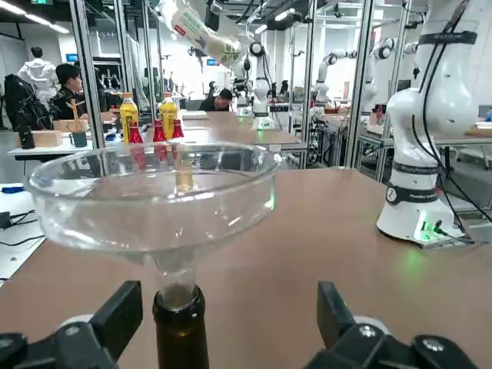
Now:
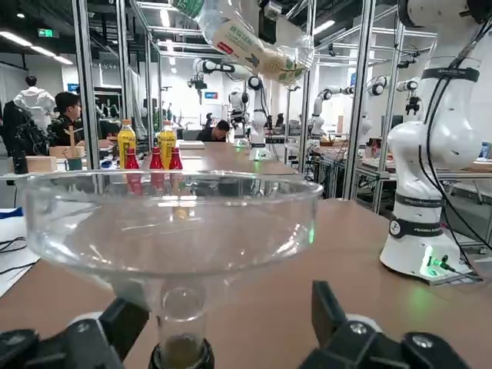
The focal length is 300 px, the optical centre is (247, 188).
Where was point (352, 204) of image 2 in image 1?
[353, 172]
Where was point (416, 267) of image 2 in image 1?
[410, 231]
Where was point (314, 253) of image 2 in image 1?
[312, 220]
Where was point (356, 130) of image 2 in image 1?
[358, 97]
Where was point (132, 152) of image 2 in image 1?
[135, 125]
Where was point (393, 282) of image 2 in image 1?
[388, 246]
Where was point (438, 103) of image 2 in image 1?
[435, 70]
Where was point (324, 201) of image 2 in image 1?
[326, 169]
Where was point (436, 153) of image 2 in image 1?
[432, 121]
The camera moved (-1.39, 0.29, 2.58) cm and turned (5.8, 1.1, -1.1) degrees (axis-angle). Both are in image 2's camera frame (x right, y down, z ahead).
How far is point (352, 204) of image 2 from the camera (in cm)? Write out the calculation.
Same point in image 1: (353, 172)
Lens distortion: small
Without the rotation = (353, 172) rotated by (-5.8, -1.1, 1.1) degrees = (347, 204)
Disparity in x = 347 - 352 = -5 px, too small to triangulate
Estimated depth ≈ 139.0 cm
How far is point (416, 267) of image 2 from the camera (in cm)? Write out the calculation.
Same point in image 1: (410, 231)
Lens distortion: small
Without the rotation = (410, 231) rotated by (-5.8, -1.1, 1.1) degrees = (405, 265)
Disparity in x = 405 - 416 = -11 px
Pixels from centre = 405 - 247 = 158 px
Depth = (focal length * move right - pixels from centre * move ahead) / disparity = (300 * (-1.39) - 158 * 2.58) / (-11) = (-417 - 407.64) / (-11) = -824.64 / (-11) = 75.0 cm
